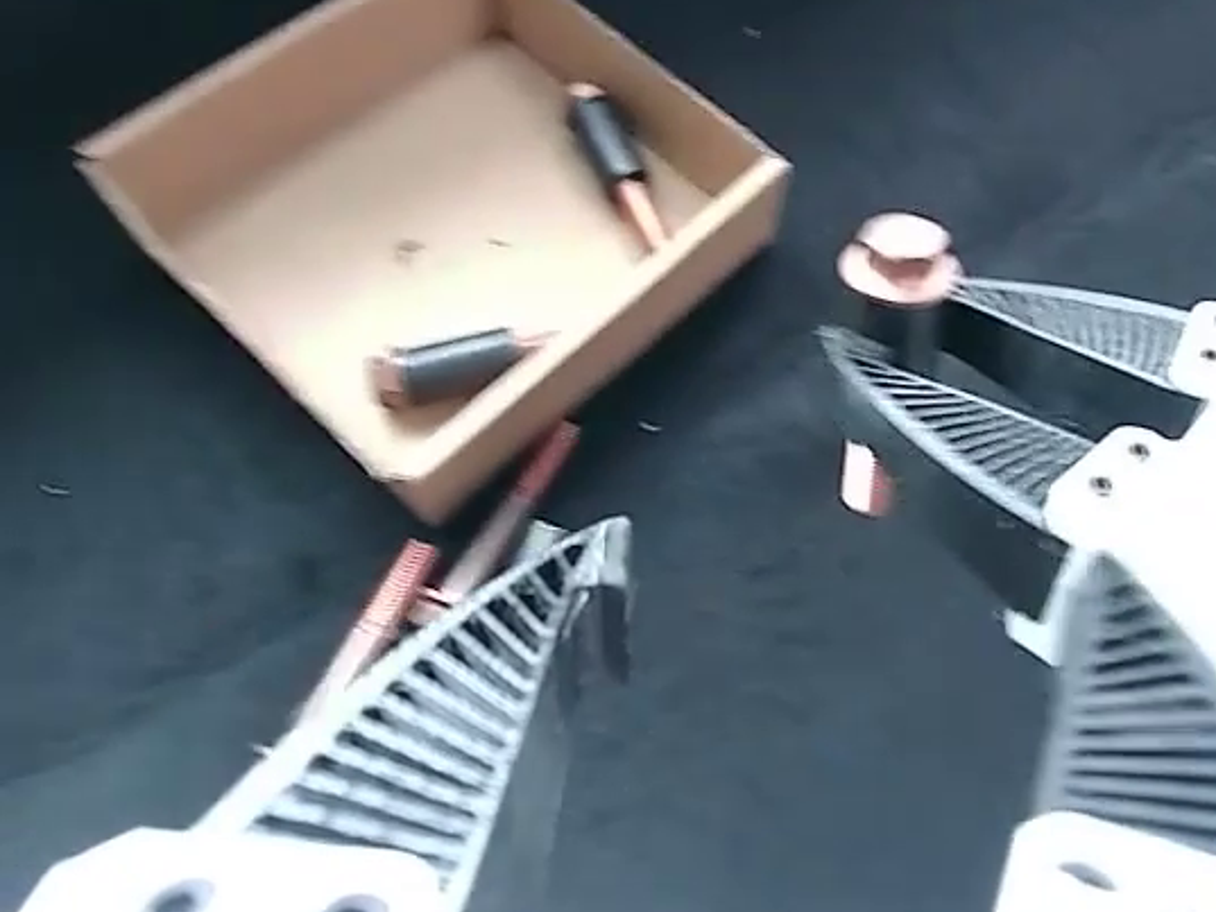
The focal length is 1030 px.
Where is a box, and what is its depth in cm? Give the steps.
Pixel: (184, 200)
Opposite edges: (247, 347), (612, 28)
Size in pixels = √((612 - 247)² + (347 - 28)²) = 485 px
Physical size ≈ 15.3 cm
Depth = focal length · physical size / size in pixels = 1030 · 15.3 / 485 = 32.5 cm
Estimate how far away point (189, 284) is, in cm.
31.9
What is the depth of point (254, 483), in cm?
29.9
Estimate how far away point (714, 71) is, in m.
0.39
